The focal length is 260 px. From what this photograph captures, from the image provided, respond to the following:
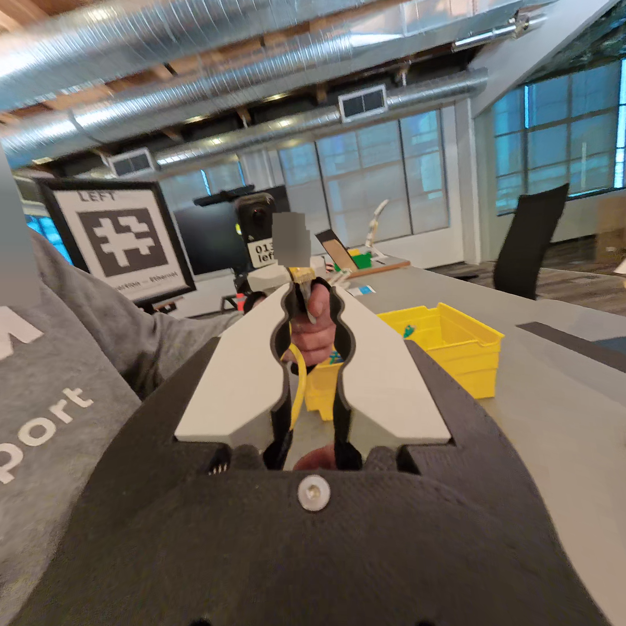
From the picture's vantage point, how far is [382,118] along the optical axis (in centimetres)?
449.2

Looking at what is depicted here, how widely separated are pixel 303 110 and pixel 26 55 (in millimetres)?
3331

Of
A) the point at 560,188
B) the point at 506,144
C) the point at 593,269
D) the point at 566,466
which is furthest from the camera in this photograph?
the point at 506,144

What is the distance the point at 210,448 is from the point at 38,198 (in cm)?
621.7

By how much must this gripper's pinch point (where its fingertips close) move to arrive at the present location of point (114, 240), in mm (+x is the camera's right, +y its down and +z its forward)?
(-480, -160, 482)

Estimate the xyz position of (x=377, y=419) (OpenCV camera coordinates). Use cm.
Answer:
(1.6, 2.7, 6.7)

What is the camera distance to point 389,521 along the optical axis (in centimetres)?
4.6

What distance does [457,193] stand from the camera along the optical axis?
483.5 centimetres

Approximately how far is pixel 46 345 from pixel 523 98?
21.235 feet

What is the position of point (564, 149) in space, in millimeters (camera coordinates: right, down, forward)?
(4237, -2760, 4424)

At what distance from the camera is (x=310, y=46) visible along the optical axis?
261.7 centimetres

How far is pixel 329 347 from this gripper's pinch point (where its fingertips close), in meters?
0.137

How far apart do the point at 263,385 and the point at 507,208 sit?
19.986 ft

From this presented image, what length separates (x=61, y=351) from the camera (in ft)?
0.956

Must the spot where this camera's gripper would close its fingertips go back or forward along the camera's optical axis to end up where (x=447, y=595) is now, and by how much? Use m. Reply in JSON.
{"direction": "back", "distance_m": 0.114}

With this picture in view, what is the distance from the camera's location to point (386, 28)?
8.477ft

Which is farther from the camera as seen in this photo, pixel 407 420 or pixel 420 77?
pixel 420 77

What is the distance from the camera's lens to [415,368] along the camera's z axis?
83 millimetres

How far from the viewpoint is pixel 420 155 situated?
15.686 feet

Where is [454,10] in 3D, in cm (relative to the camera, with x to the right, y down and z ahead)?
(137.5, -292.4, 254.3)

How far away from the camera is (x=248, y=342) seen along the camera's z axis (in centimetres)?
9.2

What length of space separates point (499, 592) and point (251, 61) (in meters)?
3.742

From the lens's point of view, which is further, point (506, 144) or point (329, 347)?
point (506, 144)

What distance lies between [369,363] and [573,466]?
346 millimetres

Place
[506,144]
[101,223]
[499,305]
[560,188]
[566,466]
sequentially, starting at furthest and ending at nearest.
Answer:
[506,144], [560,188], [499,305], [101,223], [566,466]

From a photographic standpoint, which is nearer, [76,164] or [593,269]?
[593,269]

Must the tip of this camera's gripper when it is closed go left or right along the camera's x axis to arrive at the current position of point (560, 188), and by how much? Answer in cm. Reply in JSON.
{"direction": "right", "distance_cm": 89.2}
